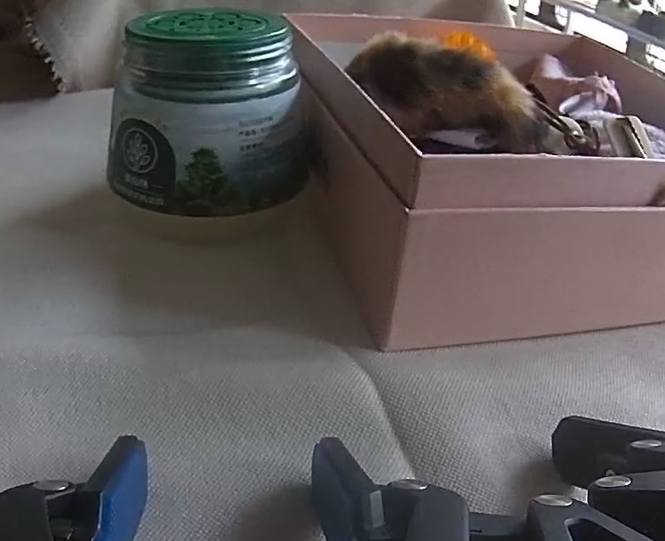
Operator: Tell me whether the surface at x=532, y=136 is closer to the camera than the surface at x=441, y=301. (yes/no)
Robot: no
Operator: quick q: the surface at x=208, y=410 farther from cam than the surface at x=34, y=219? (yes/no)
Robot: no
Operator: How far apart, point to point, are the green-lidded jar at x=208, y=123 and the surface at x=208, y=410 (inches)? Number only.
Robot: 4.1
